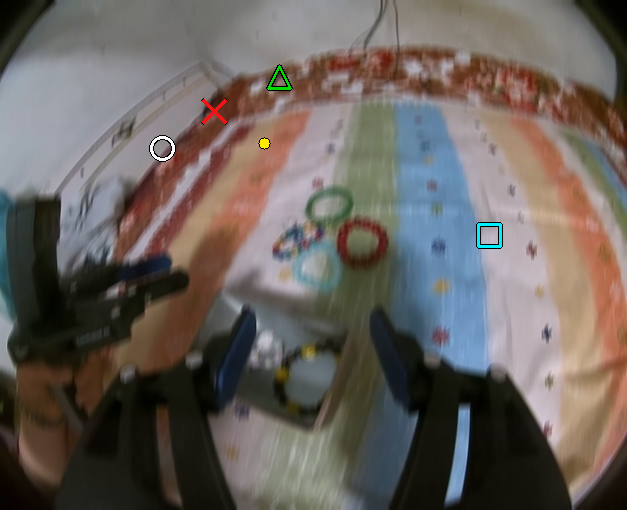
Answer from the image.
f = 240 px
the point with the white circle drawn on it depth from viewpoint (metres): 0.775
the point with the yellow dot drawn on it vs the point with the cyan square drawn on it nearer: point with the cyan square drawn on it
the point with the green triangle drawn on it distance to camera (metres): 0.811
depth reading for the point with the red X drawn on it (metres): 0.835
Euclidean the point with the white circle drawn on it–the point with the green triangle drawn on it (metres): 0.571
